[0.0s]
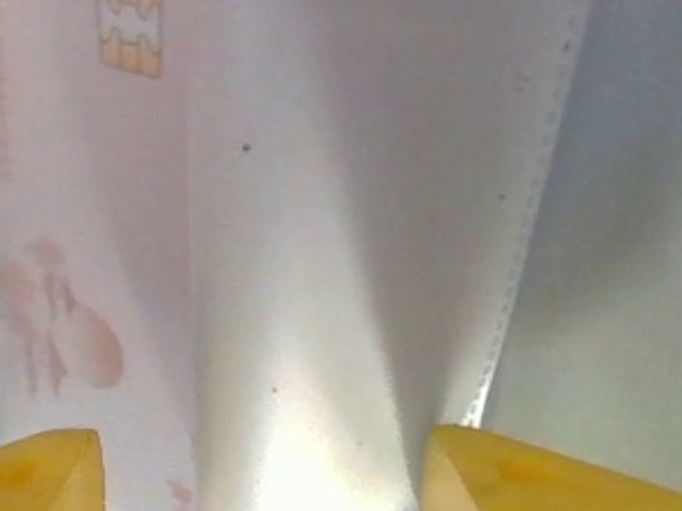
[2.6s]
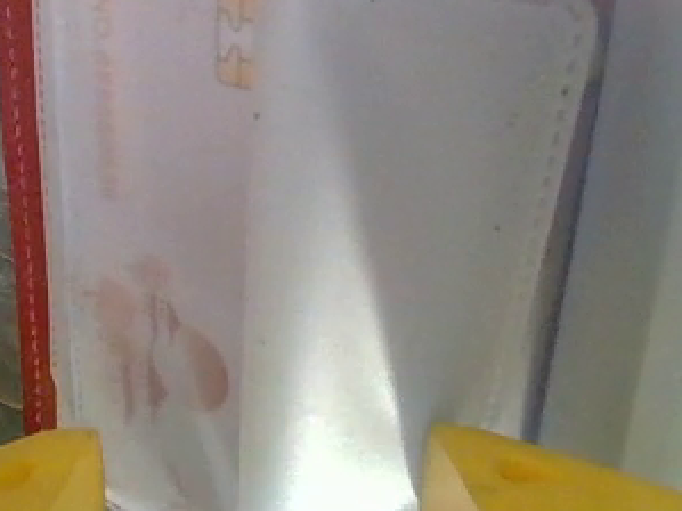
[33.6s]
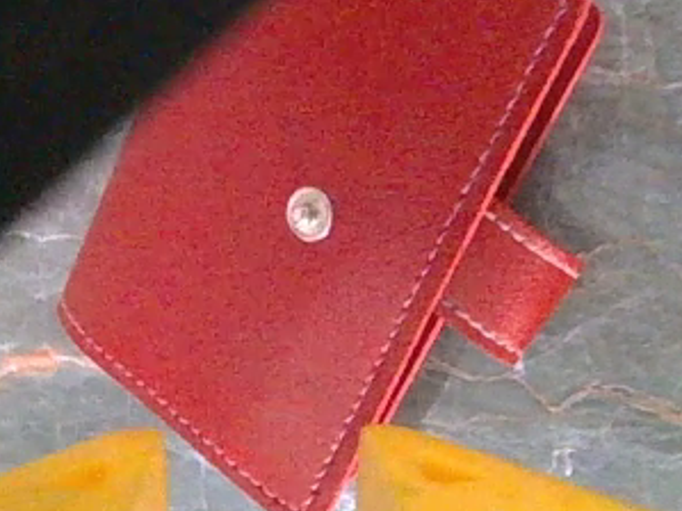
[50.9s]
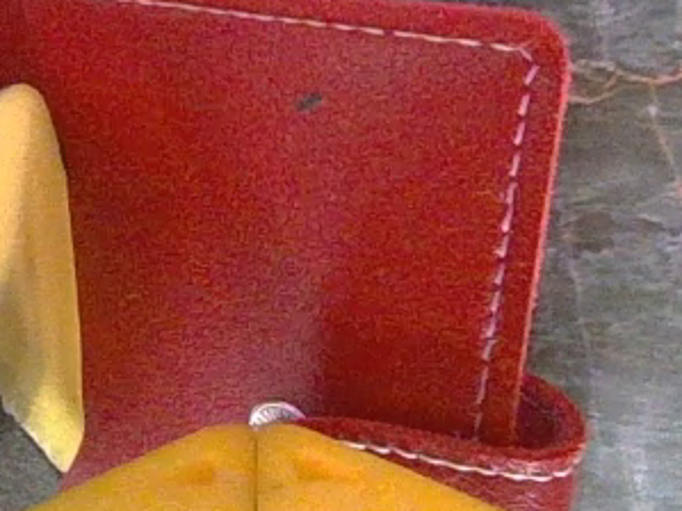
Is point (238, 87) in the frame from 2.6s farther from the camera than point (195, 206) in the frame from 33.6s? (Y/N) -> N
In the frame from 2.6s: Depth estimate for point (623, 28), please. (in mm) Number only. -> 81
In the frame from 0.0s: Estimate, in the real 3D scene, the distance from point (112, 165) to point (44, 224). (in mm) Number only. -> 19
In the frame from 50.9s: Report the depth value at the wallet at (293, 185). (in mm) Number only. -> 101
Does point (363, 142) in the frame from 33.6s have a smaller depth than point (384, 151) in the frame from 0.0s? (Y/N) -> N
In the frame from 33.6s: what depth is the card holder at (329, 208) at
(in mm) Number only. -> 152
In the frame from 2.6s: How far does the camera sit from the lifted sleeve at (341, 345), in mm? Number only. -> 99
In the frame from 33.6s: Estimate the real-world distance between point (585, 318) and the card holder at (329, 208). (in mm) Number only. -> 50
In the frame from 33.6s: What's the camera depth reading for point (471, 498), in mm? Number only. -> 78
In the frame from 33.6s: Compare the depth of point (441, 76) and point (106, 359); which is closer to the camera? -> point (441, 76)
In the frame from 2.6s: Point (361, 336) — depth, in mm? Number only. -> 98
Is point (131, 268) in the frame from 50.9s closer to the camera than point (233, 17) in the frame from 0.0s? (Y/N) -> N
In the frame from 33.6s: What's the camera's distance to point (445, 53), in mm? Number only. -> 138
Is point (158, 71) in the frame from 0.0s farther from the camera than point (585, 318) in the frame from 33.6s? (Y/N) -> N
